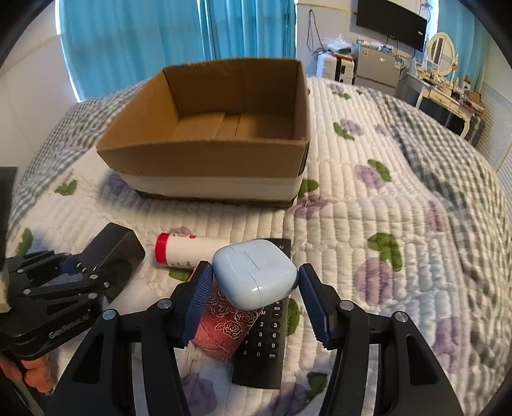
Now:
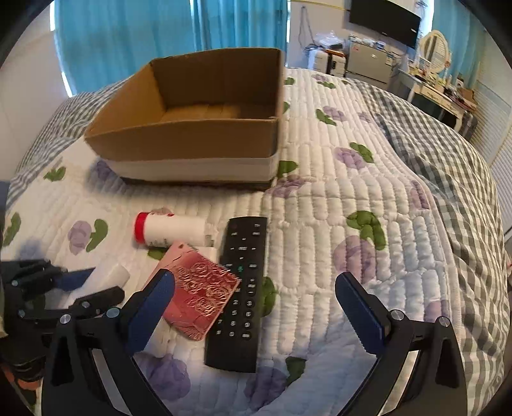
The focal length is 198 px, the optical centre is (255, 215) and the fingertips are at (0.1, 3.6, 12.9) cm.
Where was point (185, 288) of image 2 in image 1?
[213, 312]
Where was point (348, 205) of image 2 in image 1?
[369, 227]
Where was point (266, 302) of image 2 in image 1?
[290, 322]
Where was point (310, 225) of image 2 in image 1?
[333, 247]
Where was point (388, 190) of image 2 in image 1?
[406, 212]
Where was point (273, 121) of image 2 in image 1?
[303, 144]
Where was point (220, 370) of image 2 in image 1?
[246, 387]
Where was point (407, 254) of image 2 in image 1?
[422, 275]
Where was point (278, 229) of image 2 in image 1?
[301, 251]
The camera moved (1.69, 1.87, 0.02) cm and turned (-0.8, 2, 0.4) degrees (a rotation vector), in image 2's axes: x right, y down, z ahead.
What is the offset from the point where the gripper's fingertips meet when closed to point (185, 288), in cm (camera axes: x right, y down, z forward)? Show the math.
Match in image 1: (213, 312)
Lens distortion: too large to triangulate
Depth by eye ≈ 14.8 cm
Right of the camera ≈ -5.7 cm
Down from the camera ≈ 6.0 cm
Offset = (right, down, depth) − fingertips = (-5.7, 6.0, 14.8) − (0.1, 3.6, 12.9) = (-5.8, 2.4, 1.9) cm
Between the fingers? no
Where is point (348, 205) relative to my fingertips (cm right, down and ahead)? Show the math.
Match in image 1: (369, 227)
Lens distortion: too large to triangulate
Depth by eye ≈ 17.8 cm
Right of the camera ≈ 9.1 cm
Down from the camera ≈ -0.9 cm
Offset = (right, down, depth) − fingertips = (9.1, -0.9, 17.8) − (0.1, 3.6, 12.9) = (9.0, -4.5, 4.9) cm
Between the fingers? no
